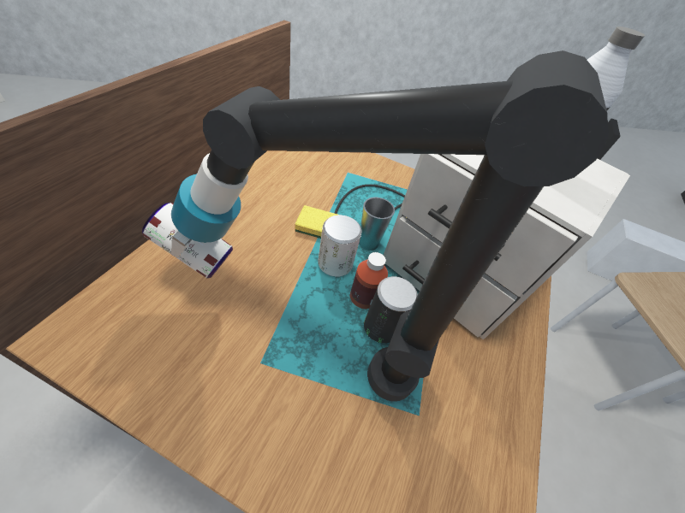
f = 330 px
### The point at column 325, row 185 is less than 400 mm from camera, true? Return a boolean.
false

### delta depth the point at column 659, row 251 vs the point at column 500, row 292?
1223 mm

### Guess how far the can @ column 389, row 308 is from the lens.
504 mm

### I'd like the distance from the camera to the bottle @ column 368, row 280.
571 mm

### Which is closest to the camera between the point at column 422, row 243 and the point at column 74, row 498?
the point at column 422, row 243

